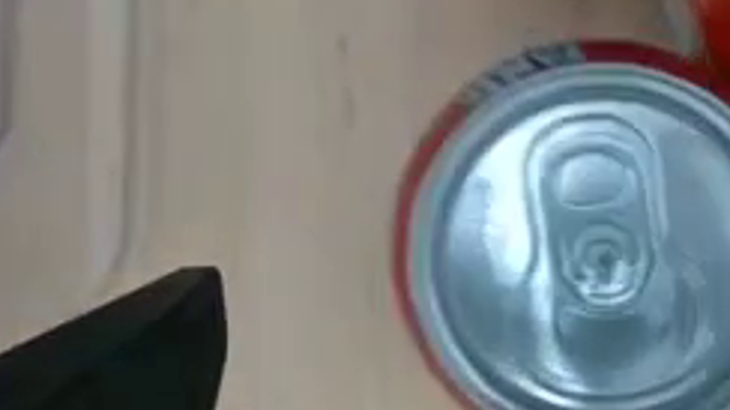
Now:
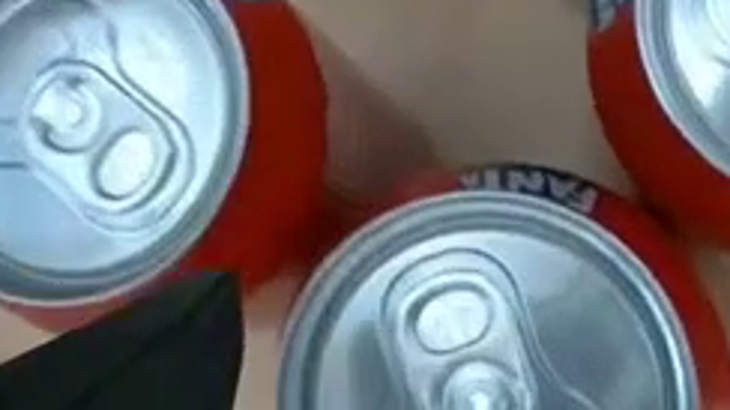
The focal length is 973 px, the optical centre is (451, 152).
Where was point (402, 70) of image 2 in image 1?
out of view
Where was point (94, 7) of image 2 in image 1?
out of view
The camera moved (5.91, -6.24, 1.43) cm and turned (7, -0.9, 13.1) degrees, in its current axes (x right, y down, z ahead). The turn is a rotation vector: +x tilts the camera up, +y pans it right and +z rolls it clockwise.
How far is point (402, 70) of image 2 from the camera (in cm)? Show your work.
Match in image 1: out of view, so can't triangulate
Estimated depth ≈ 25.7 cm
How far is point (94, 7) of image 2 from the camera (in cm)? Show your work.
Match in image 1: out of view, so can't triangulate
Estimated depth ≈ 13.8 cm
